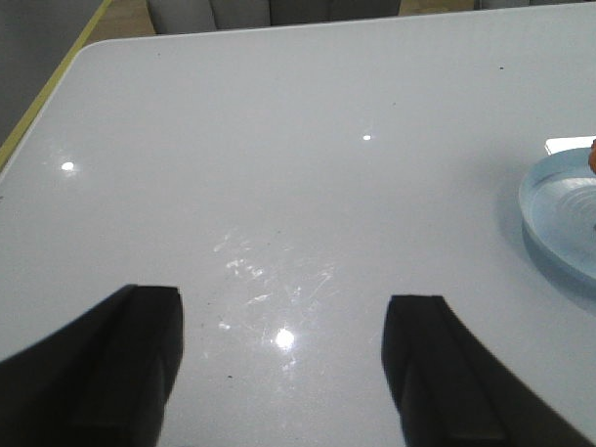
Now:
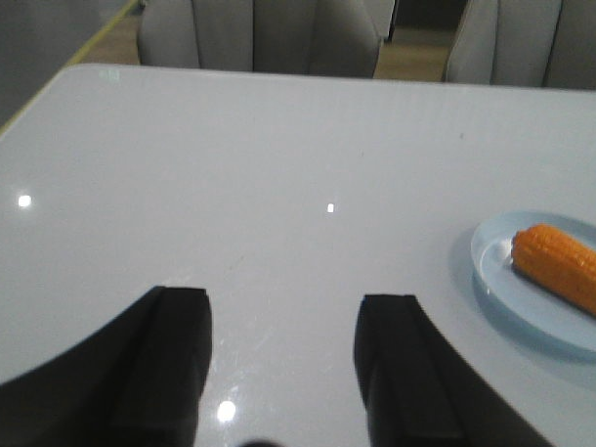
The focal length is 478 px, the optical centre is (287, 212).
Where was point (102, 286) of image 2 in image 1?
[149, 278]
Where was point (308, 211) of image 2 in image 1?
[342, 175]
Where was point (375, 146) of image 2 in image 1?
[407, 91]
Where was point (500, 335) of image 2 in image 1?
[556, 289]
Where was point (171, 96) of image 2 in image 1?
[189, 64]
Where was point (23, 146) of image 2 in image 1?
[54, 139]
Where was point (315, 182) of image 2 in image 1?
[346, 141]
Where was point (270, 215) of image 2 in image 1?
[303, 184]
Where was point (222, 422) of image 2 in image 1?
[279, 405]
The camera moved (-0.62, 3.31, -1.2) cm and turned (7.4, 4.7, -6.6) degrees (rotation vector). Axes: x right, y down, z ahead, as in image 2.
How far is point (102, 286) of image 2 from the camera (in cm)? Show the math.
Match in image 1: (149, 278)
Lens distortion: small
Without the rotation = (149, 278) rotated by (-7.4, -4.7, 6.6) degrees = (91, 325)
Parallax in y = 325 - 286 = 39 px
Pixels from centre = 325 - 212 = 113 px
Depth = (focal length * move down - pixels from centre * move ahead) / parallax = (478 * 3.31 - 113 * (-1.2)) / 39 = (1582.18 - (-135.6)) / 39 = 1717.78 / 39 = 44.0 cm
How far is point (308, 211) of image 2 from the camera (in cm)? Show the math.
Match in image 1: (342, 175)
Lens distortion: small
Without the rotation = (342, 175) rotated by (-7.4, -4.7, 6.6) degrees = (303, 241)
Parallax in y = 241 - 211 = 30 px
Pixels from centre = 241 - 212 = 29 px
Depth = (focal length * move down - pixels from centre * move ahead) / parallax = (478 * 3.31 - 29 * (-1.2)) / 30 = (1582.18 - (-34.8)) / 30 = 1616.98 / 30 = 53.9 cm
